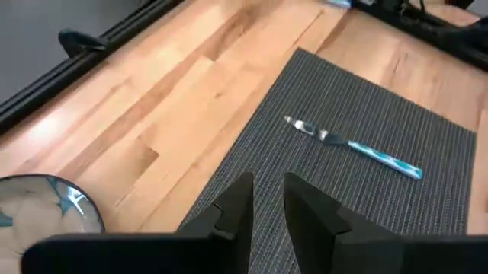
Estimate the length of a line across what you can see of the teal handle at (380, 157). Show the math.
Real span ≈ 12.7 cm
Endpoints: (348, 142), (421, 176)
Span in the image = √((421 − 348)² + (176 − 142)²) = 81 px
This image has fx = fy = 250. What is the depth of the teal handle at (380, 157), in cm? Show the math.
Depth = focal length × real span ÷ span in the image = 250 × 12.7 ÷ 81 = 39.2 cm
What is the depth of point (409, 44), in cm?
53.9
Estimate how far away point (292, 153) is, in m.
0.391
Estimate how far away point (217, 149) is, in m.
0.381
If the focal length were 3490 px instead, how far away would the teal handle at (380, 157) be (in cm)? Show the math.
Depth = focal length × real span ÷ span in the image = 3490 × 12.7 ÷ 81 = 547.2 cm
